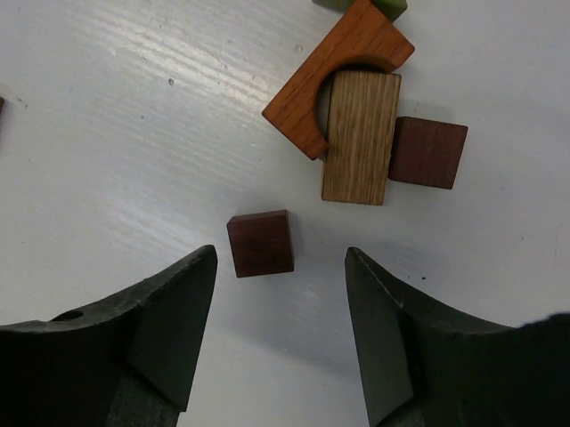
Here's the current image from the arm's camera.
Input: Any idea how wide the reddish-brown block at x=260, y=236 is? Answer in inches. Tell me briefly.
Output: The real-world width of the reddish-brown block at x=260, y=236 is close to 1.2 in.
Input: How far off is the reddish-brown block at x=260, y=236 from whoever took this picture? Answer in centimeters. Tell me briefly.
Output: From the viewpoint of this photo, the reddish-brown block at x=260, y=236 is 17.3 cm away.
